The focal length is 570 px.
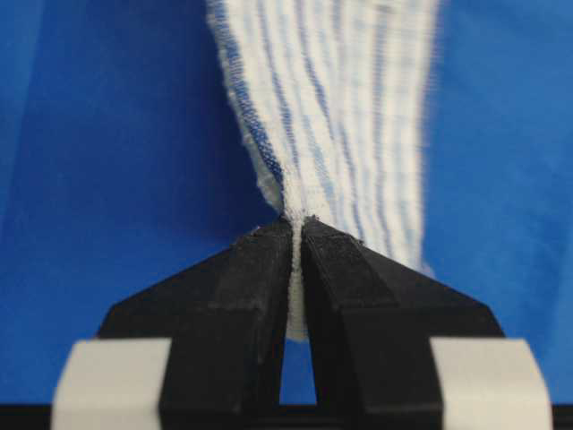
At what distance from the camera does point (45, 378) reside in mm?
258

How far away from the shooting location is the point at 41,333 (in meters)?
0.26

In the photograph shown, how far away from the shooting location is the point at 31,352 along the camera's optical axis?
0.849ft

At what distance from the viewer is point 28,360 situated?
259 mm

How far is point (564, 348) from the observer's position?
260mm

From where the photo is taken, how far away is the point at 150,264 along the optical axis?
10.13 inches

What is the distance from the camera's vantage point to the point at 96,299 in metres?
0.26

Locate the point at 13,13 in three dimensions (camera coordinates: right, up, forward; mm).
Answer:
(-119, 89, 256)

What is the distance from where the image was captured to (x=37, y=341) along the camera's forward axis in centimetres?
25.9

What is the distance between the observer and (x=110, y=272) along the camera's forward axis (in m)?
0.26
